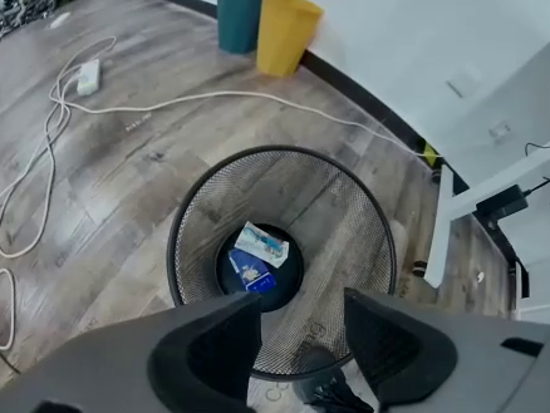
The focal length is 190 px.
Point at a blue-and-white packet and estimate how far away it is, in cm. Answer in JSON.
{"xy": [261, 251], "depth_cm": 39.2}
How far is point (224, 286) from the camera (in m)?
0.380
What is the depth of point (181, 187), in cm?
43.6
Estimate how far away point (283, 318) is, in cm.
39.6
